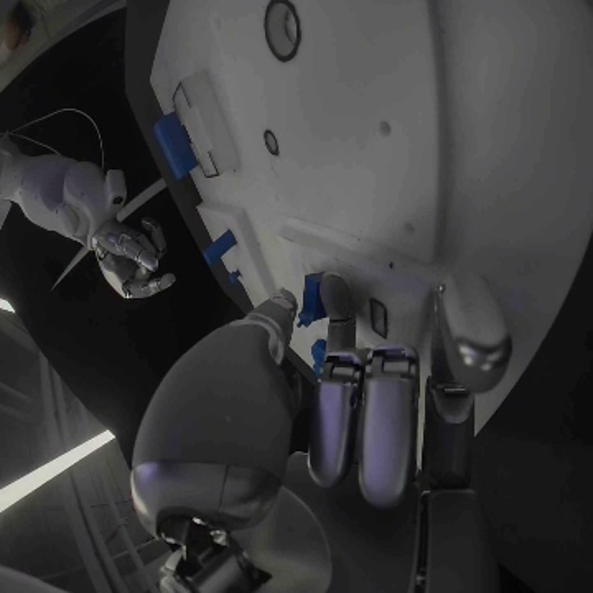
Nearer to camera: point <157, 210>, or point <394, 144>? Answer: point <394, 144>
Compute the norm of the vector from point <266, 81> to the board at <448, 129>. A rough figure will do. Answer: about 8 centimetres
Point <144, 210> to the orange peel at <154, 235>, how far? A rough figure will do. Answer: orange peel not found
